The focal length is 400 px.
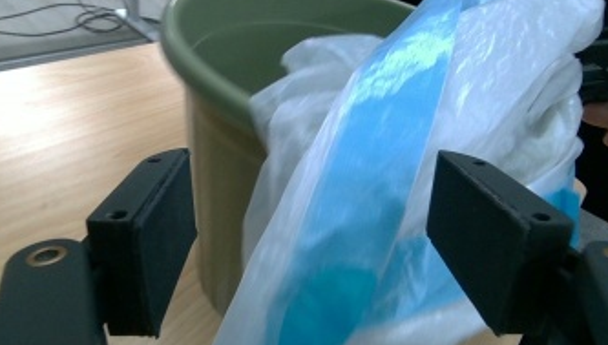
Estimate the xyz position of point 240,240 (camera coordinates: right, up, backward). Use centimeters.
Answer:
(-3.6, -3.8, -21.7)

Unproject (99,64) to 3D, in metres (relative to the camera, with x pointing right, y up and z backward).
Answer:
(-0.273, 0.144, -0.521)

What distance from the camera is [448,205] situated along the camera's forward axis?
99 millimetres

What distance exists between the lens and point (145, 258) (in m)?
0.074

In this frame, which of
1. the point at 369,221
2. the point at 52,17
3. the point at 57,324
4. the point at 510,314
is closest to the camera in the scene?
the point at 57,324

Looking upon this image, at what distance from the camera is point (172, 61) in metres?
0.169

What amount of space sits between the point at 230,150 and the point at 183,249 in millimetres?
82

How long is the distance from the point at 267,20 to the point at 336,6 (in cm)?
5.6

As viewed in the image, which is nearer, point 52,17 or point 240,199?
point 240,199

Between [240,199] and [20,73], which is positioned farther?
[20,73]

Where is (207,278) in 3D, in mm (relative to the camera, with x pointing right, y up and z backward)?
(-70, -77, -282)

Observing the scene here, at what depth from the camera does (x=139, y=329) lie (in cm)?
7.8

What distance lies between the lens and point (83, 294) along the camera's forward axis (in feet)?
0.194

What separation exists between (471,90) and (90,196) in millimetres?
325

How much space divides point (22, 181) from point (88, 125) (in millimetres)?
101

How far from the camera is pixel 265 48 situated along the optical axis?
30.3 cm

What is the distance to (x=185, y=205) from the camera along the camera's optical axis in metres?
0.099

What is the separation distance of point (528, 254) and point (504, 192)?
1.5 centimetres

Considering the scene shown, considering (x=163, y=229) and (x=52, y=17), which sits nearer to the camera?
(x=163, y=229)

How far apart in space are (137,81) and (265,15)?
28.7 centimetres

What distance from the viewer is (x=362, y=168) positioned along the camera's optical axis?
122 mm

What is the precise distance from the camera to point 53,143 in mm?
389

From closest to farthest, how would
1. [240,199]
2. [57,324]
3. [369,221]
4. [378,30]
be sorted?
[57,324] < [369,221] < [240,199] < [378,30]
